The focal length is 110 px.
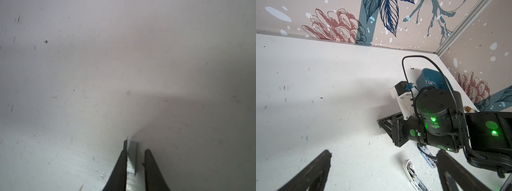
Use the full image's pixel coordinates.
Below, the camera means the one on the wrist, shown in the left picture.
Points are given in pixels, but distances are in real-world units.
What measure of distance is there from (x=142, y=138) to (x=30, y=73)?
0.19m

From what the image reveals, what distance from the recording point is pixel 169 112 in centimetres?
9.5

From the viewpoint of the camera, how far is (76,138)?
0.414 ft

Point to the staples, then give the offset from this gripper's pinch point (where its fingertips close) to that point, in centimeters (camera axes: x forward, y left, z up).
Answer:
(133, 153), offset (0.7, 0.1, -0.2)

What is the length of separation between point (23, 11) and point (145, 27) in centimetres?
23.8

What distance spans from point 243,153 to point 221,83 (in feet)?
0.17

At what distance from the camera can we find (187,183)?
8.4cm

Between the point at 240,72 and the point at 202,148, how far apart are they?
0.07 meters

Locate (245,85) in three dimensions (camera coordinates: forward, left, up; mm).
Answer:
(78, -93, 7)

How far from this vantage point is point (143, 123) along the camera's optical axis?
0.336 feet

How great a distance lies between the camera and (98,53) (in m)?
0.13

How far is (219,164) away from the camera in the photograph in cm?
7.8

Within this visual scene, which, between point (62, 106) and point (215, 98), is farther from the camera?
point (62, 106)

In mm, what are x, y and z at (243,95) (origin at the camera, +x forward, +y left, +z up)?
(77, -90, 0)

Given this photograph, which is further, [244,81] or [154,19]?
[154,19]

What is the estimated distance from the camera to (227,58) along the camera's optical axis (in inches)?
3.33

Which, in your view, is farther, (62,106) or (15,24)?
(15,24)

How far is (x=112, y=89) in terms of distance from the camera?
0.388 ft
